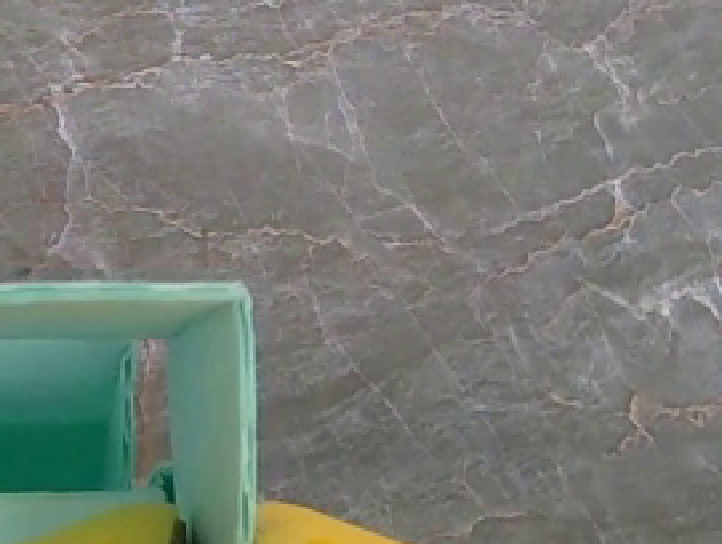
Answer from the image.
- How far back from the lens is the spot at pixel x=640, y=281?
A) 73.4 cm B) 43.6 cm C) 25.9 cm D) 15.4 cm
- C)
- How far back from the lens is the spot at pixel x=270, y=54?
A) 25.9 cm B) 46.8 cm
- A)
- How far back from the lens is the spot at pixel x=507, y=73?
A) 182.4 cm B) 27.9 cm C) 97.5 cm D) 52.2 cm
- B)
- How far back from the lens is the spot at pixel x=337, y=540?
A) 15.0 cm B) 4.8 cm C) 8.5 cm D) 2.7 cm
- C)
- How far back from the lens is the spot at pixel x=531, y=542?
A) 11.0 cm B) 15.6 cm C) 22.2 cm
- C)
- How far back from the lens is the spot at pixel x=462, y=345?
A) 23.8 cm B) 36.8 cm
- A)
